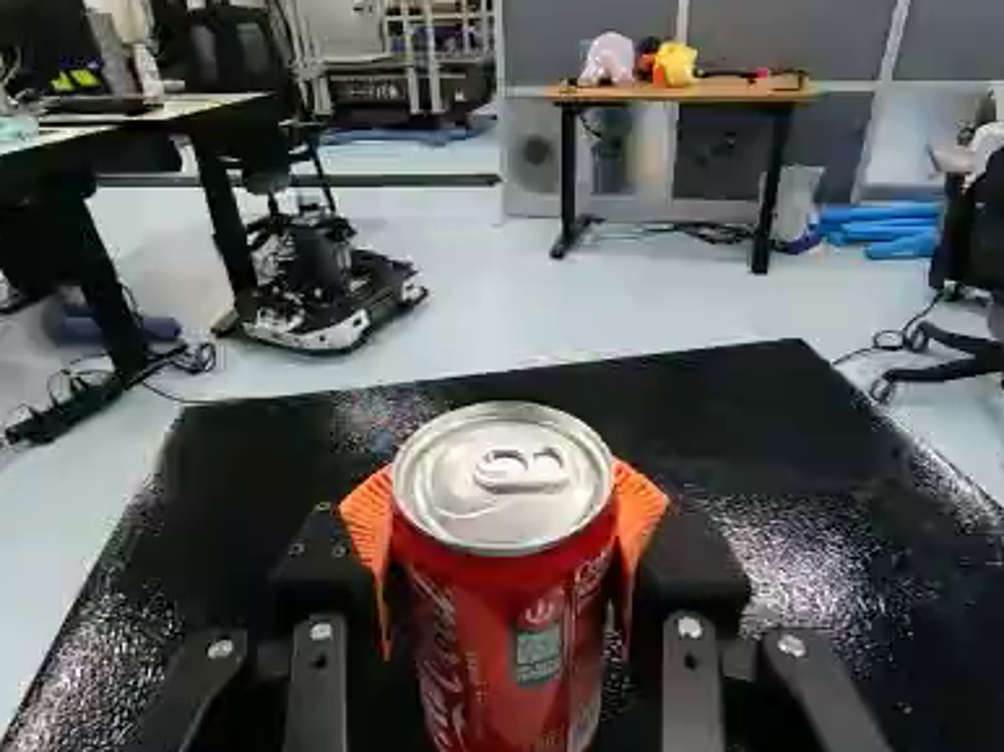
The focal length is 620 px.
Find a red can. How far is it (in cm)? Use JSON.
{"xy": [503, 542], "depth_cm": 14.0}
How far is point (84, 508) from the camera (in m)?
1.56
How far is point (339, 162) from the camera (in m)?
4.81
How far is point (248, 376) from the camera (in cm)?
209.0
